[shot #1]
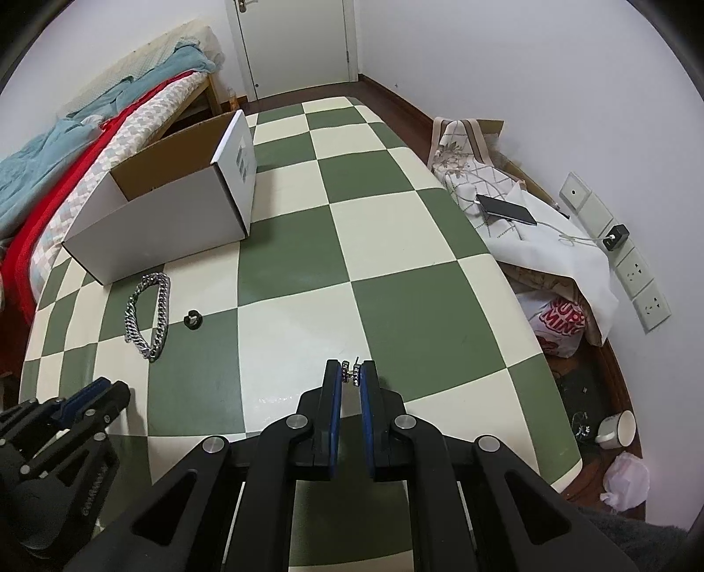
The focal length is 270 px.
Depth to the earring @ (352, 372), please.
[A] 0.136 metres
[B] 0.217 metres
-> A
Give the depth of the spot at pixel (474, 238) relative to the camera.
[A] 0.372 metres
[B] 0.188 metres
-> B
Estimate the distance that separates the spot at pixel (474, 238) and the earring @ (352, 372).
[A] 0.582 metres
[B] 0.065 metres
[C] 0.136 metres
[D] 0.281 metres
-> C
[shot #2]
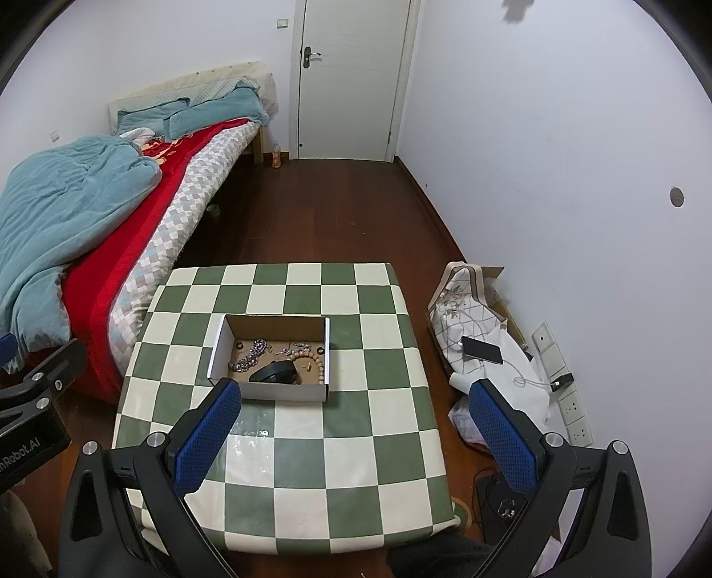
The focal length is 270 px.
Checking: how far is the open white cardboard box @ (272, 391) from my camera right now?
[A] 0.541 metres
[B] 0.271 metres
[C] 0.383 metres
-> C
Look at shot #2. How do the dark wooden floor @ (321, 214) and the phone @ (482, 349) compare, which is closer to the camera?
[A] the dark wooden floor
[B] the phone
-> B
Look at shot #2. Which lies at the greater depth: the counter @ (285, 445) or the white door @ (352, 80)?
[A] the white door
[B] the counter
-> A
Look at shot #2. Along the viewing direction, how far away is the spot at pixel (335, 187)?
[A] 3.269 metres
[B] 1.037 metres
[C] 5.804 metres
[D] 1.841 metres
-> D
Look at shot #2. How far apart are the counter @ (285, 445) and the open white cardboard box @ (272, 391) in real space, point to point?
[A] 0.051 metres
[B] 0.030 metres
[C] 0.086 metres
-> C
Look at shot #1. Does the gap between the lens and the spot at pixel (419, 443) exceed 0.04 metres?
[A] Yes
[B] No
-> A
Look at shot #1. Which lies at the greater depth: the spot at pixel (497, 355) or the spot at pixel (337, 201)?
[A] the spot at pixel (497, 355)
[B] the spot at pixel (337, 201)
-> B
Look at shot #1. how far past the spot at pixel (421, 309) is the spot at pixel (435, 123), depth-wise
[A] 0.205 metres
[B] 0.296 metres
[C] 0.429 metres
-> C
